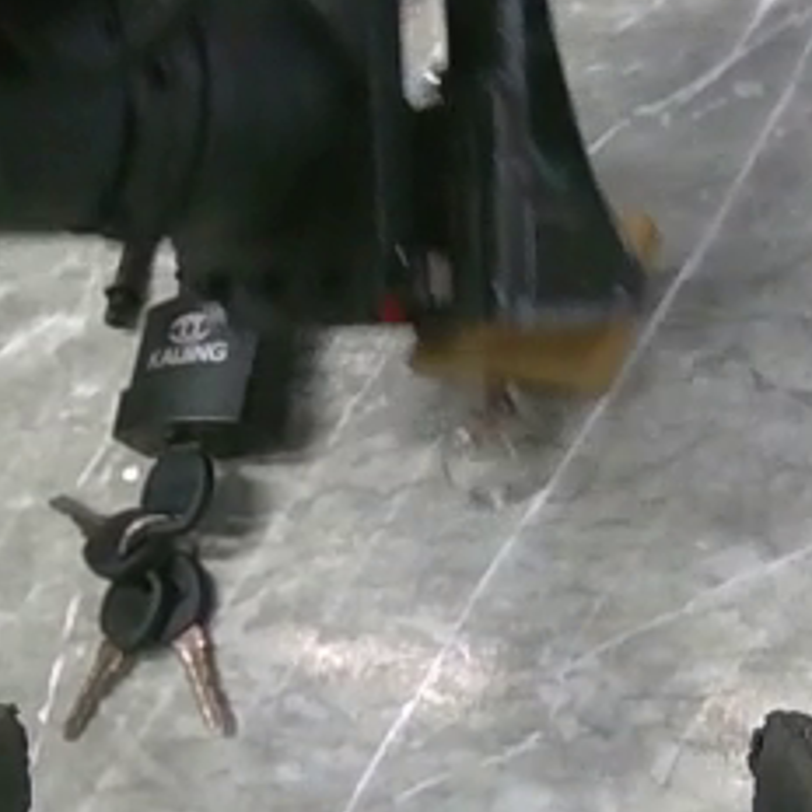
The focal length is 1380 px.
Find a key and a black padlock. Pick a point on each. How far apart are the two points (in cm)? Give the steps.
Key: pixel (190, 593), depth ≈ 43.2 cm
Black padlock: pixel (215, 383), depth ≈ 42.2 cm
Difference in the image plane ≈ 6.5 cm
Depth difference = 43.2 - 42.2 = 1.0 cm
Distance = √(difference in the image plane² + depth difference²) = √(6.5² + 1.0²) = 6.6 cm
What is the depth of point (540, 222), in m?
0.308
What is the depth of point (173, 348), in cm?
43.7
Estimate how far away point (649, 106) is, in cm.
41.0
